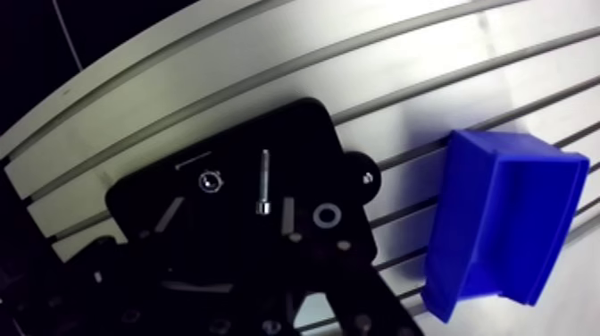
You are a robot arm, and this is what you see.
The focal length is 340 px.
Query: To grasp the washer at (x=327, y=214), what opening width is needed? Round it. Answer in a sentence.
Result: The washer at (x=327, y=214) is roughly 2 cm across.
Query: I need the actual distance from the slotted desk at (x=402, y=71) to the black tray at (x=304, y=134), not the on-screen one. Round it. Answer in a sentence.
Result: Taking depth into account, the slotted desk at (x=402, y=71) and the black tray at (x=304, y=134) are 9 cm apart.
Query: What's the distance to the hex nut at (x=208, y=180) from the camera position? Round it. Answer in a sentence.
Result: In camera coordinates, the hex nut at (x=208, y=180) has a depth of 26 cm.
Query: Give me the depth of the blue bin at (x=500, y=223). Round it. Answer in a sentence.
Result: The depth at the blue bin at (x=500, y=223) is 30 cm.
